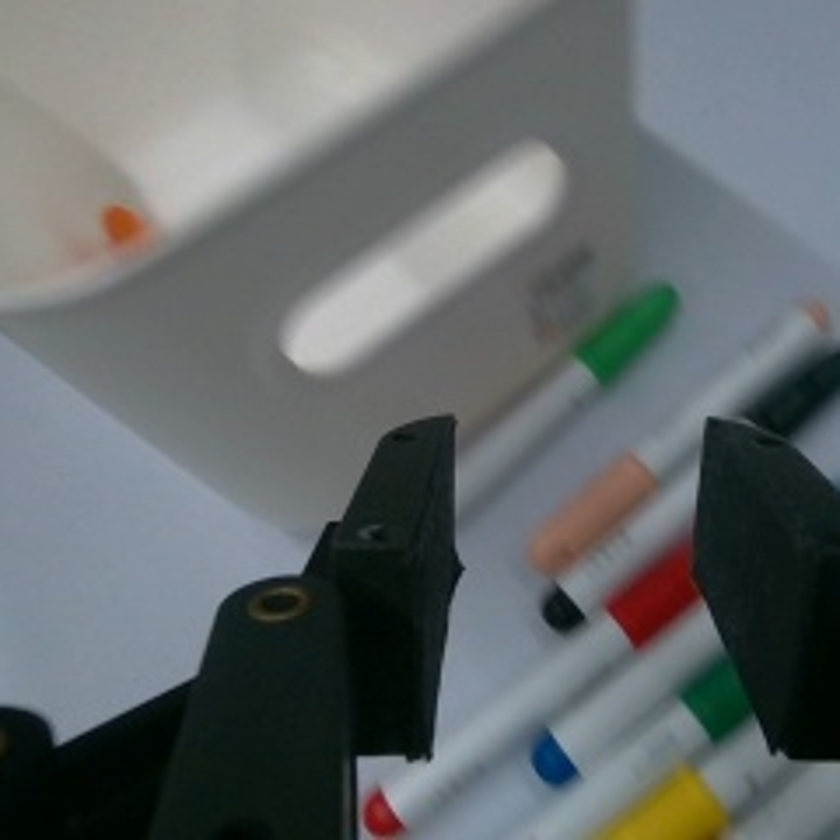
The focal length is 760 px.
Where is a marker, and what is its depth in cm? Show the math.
Position in the image: (796, 337)
Edge pixels: (535, 563), (825, 310)
Span in pixels = √((825 - 535)² + (563 - 310)²) = 385 px
Real span ≈ 13.4 cm
Depth = focal length × real span / span in pixels = 760 × 13.4 / 385 = 26.5 cm
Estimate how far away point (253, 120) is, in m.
0.368
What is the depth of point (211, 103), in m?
0.371
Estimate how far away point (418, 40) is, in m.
0.336
